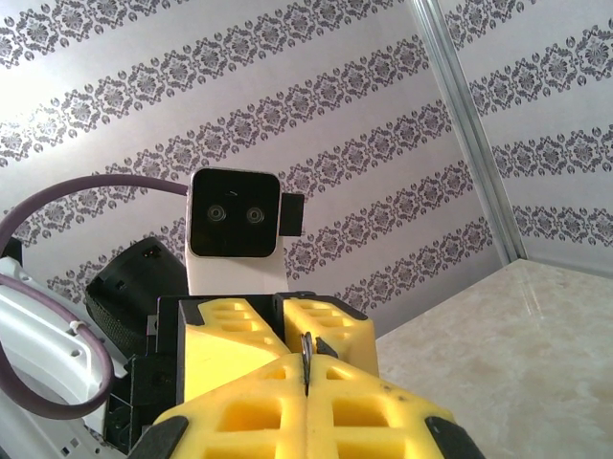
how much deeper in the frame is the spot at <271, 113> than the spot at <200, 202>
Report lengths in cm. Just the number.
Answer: 53.0
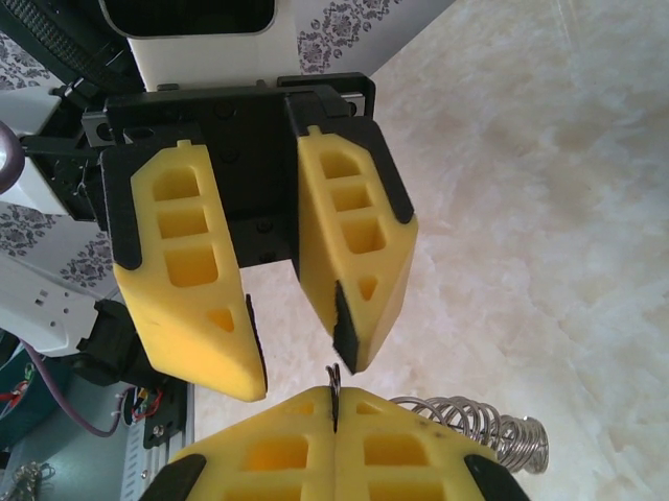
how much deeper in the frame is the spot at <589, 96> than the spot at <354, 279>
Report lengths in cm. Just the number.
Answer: 27.5
